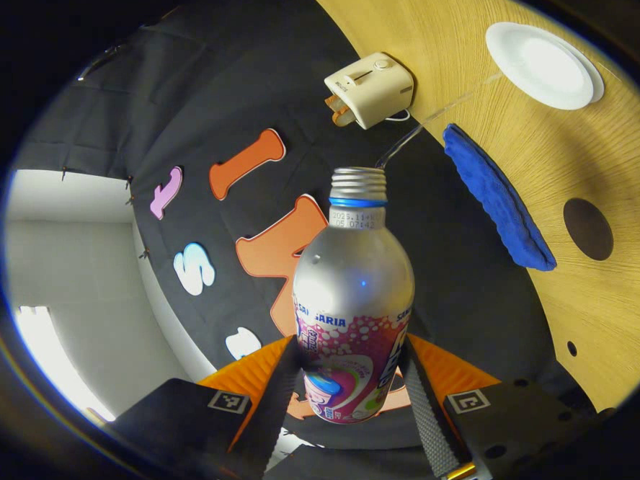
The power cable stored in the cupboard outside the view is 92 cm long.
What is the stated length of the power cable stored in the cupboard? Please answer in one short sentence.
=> The power cable is stated to be 92 cm long.
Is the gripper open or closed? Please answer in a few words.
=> Closed around an object.
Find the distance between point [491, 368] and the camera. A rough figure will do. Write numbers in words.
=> Fifteen inches.
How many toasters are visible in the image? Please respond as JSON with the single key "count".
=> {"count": 1}
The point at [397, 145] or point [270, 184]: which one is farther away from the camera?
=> Point [270, 184].
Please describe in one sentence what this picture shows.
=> A gripper holds a silver metal bottle with a colourful label, with a wooden table bearing a toaster, a blue cloth and white dishware behind it, next to a black backdrop decorated with coloured letters.
